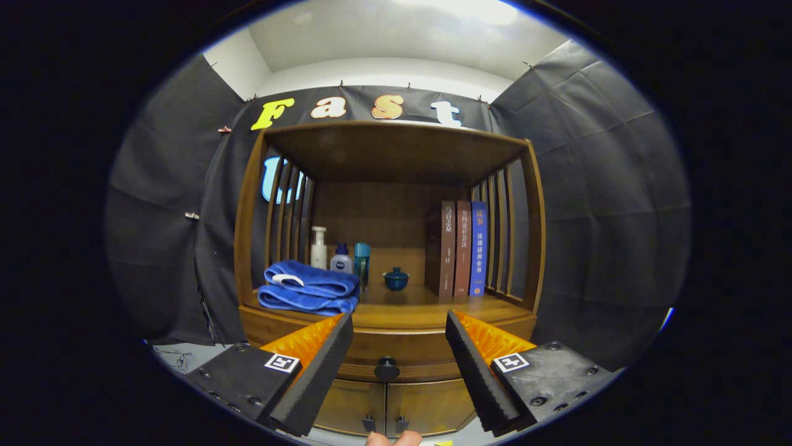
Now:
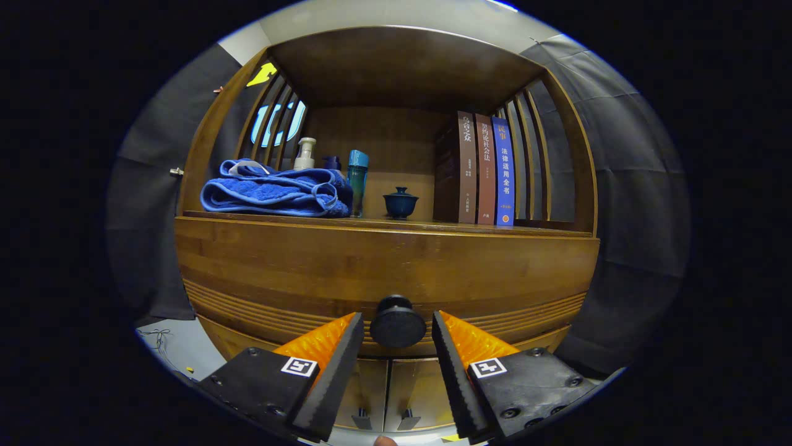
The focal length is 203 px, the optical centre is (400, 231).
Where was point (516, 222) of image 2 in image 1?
[486, 291]
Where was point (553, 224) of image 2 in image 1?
[510, 300]
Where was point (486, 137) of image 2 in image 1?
[464, 224]
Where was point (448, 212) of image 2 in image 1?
[434, 282]
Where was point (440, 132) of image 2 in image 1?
[429, 211]
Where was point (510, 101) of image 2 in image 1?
[492, 176]
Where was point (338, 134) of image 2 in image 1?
[341, 208]
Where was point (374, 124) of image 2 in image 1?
[373, 202]
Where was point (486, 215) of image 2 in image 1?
[461, 290]
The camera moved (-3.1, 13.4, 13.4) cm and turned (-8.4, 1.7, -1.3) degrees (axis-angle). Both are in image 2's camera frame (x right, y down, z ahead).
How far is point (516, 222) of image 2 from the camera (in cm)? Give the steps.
Match in image 1: (486, 291)
Lens distortion: too large to triangulate
Depth by eye ≈ 36.9 cm
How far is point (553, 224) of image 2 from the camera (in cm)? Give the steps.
Match in image 1: (510, 300)
Lens distortion: too large to triangulate
Depth by eye ≈ 26.9 cm
